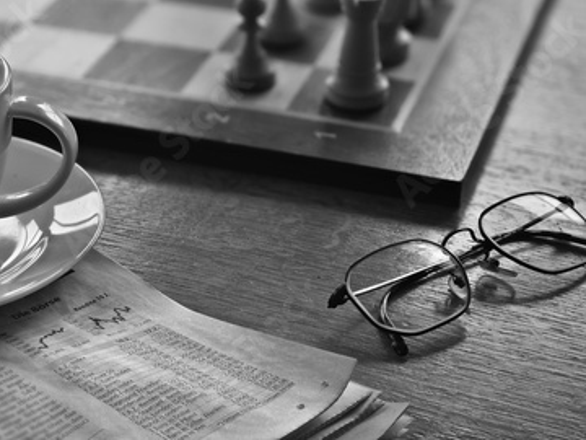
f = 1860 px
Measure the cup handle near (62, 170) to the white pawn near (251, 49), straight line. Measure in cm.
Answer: Estimated: 20.1 centimetres.
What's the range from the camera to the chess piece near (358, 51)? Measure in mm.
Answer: That's 817 millimetres.
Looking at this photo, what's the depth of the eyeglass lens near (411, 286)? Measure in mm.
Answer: I'd say 690 millimetres.
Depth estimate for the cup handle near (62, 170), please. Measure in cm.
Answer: Close to 66.9 centimetres.
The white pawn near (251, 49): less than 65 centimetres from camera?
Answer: no
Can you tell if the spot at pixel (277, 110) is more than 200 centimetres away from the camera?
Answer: no
